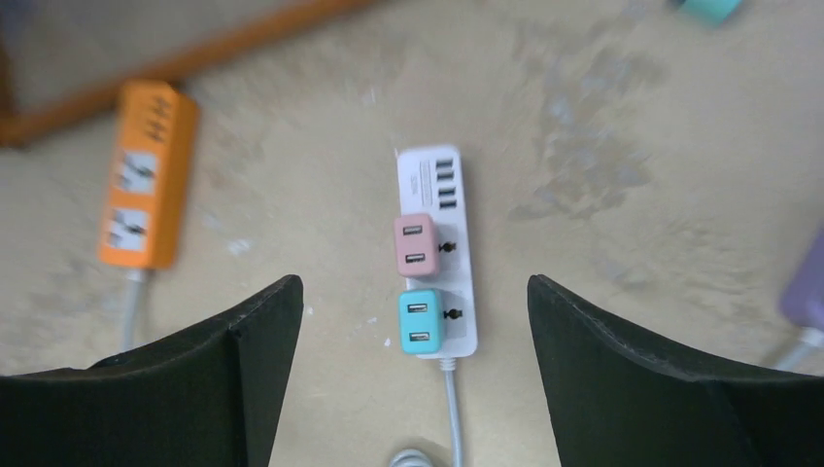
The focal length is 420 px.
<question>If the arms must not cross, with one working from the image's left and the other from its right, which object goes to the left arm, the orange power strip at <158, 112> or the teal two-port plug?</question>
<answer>the orange power strip</answer>
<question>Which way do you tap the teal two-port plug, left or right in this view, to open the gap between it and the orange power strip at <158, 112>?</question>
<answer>right</answer>
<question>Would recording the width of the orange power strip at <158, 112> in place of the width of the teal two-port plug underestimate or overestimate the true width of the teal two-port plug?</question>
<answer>overestimate</answer>
